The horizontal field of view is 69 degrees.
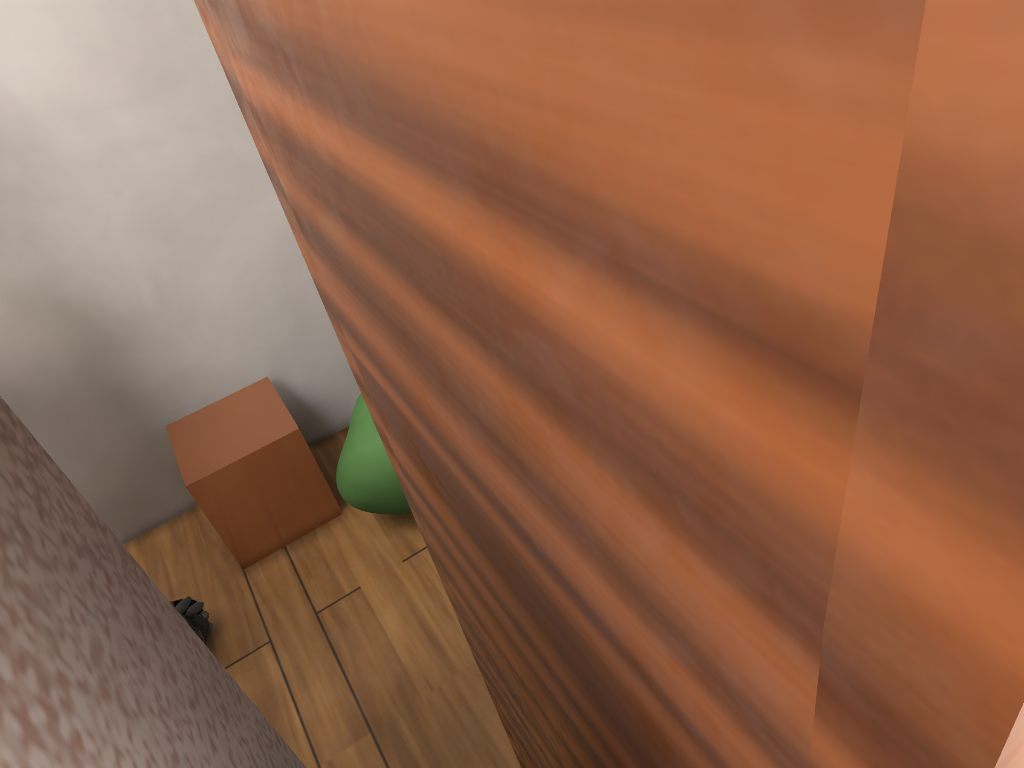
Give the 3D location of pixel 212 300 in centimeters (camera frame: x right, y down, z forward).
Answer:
(-72.7, -20.3, 179.2)

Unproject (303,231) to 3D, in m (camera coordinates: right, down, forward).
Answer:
(-0.153, -0.112, 0.541)

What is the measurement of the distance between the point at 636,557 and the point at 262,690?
4.954 ft

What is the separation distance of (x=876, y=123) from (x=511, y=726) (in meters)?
1.003

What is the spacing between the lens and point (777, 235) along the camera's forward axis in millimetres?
125

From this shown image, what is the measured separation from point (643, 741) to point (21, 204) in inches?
64.65

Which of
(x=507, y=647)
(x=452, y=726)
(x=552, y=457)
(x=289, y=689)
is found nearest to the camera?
(x=552, y=457)

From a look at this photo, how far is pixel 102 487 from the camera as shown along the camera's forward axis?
186.3cm

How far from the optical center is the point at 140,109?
1.533m

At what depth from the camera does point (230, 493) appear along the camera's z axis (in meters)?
1.691

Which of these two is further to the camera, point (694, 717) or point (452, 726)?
point (452, 726)

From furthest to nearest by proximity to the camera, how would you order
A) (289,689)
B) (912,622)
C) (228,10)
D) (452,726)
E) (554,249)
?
1. (289,689)
2. (452,726)
3. (228,10)
4. (554,249)
5. (912,622)

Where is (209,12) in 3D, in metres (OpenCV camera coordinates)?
(-0.187, -0.230, 0.457)

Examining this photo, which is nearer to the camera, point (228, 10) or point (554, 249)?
point (554, 249)

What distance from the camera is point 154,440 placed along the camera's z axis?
73.93 inches

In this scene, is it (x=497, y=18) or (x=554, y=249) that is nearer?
(x=497, y=18)

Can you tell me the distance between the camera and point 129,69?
4.895 feet

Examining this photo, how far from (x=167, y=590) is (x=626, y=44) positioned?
6.447 ft

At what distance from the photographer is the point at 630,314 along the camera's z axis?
0.181m

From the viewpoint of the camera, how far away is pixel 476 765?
52.26 inches

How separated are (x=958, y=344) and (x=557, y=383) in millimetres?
149

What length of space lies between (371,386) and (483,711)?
3.302ft

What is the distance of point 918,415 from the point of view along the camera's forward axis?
117 millimetres
